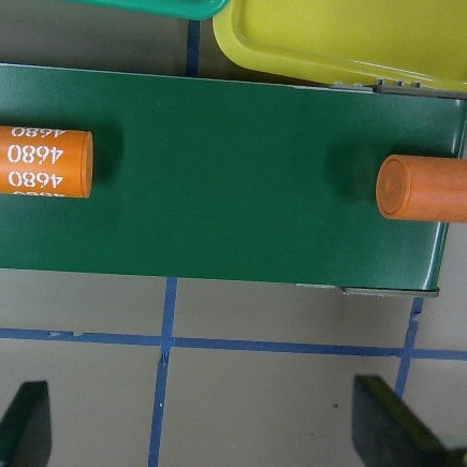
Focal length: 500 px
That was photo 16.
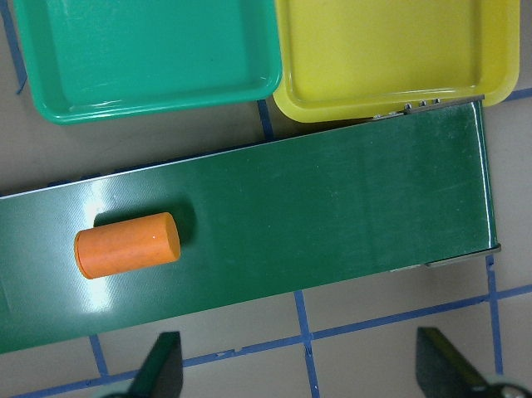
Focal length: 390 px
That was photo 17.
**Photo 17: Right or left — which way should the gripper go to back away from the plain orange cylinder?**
right

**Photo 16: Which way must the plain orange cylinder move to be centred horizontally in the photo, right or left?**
left

